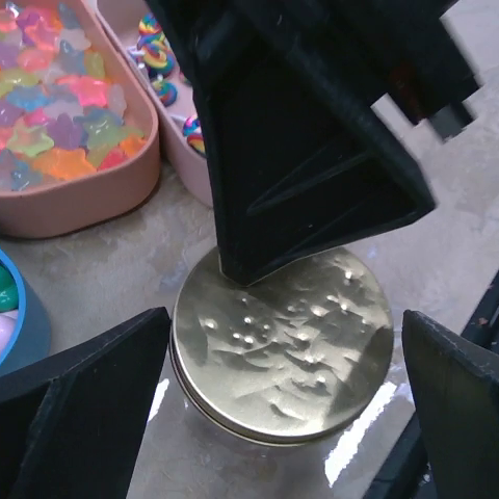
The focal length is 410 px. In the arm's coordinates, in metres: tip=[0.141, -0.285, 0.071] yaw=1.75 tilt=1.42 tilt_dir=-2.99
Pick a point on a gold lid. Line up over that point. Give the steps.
Gold lid: at (281, 358)
Where the gripper would land: (284, 319)
Gap right in the picture ~ -0.002 m
Gap up in the picture ~ -0.015 m
Picture right, in the arm's axes = (cos(yaw), sin(yaw)) = (cos(1.75), sin(1.75)) = (-0.178, 0.984)
Picture up, in the arm's axes = (-sin(yaw), cos(yaw)) = (-0.984, -0.178)
Move = gap right * picture right + gap up * picture up = -0.002 * (-0.178, 0.984) + (-0.015) * (-0.984, -0.178) = (0.015, 0.001) m
Target = tip + move = (0.141, -0.285) + (0.015, 0.001) = (0.156, -0.284) m
Distance to move = sqrt(0.015**2 + 0.001**2) = 0.015 m
Lined up already (within 0.02 m)? 0.015 < 0.02, so yes
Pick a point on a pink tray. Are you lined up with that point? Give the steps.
Pink tray: at (119, 20)
Where the gripper would land: (284, 319)
Gap right in the picture ~ -0.117 m
Gap up in the picture ~ 0.229 m
Picture right, in the arm's axes = (cos(yaw), sin(yaw)) = (cos(1.75), sin(1.75)) = (-0.178, 0.984)
Picture up, in the arm's axes = (-sin(yaw), cos(yaw)) = (-0.984, -0.178)
Move = gap right * picture right + gap up * picture up = -0.117 * (-0.178, 0.984) + 0.229 * (-0.984, -0.178) = (-0.205, -0.156) m
Target = tip + move = (0.141, -0.285) + (-0.205, -0.156) = (-0.064, -0.441) m
Distance to move = sqrt((-0.205)**2 + (-0.156)**2) = 0.258 m
Lined up (within 0.02 m)? 0.258 >= 0.02, so no
